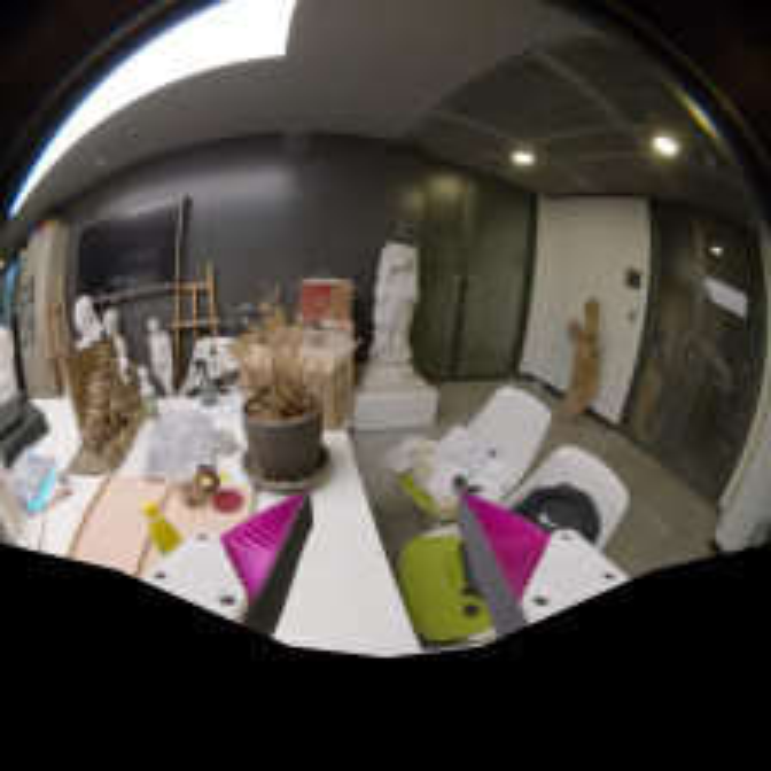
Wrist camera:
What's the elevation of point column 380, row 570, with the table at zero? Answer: Roughly 0 millimeters.
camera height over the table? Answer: Roughly 570 millimeters.
